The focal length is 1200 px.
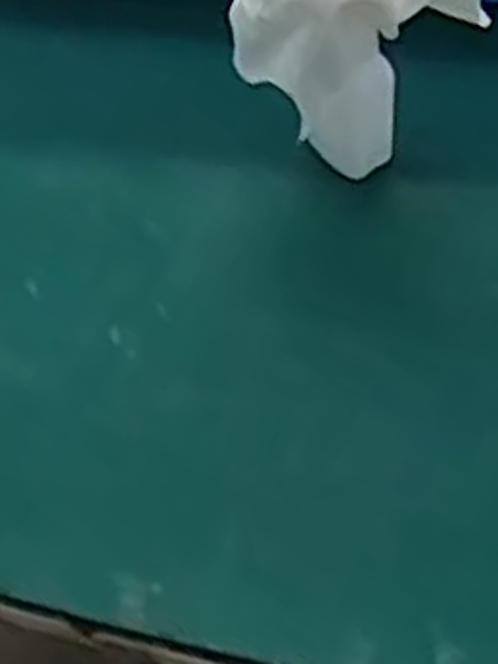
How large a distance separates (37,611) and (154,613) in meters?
0.037

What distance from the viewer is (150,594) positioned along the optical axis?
1.259 feet

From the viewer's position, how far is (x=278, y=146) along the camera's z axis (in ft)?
1.539

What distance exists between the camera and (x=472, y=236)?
444 millimetres

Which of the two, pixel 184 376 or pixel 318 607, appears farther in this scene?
pixel 184 376

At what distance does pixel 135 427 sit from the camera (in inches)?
16.37

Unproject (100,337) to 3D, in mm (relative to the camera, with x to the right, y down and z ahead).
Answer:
(-53, 2, 432)

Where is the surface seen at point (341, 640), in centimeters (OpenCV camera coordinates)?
(2.8, 9.1, 37.3)

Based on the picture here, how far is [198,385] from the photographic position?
423 millimetres

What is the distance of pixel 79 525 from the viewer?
0.398m

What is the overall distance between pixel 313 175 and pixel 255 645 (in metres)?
0.181

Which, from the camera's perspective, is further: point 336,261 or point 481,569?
point 336,261

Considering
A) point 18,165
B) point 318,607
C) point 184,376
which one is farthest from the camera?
point 18,165

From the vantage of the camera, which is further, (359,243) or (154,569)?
(359,243)

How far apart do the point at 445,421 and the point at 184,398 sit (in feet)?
0.293

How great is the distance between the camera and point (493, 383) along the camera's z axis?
41.8cm

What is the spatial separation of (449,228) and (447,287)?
2.4 centimetres

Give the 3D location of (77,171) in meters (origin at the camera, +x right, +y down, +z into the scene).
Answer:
(-0.069, -0.064, 0.476)

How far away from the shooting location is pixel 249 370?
0.423 m

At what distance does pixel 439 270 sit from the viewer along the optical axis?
43.9 centimetres

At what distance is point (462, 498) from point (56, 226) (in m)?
0.182

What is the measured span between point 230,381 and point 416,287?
0.249 ft

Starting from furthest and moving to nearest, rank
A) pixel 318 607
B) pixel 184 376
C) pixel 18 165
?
pixel 18 165 > pixel 184 376 > pixel 318 607
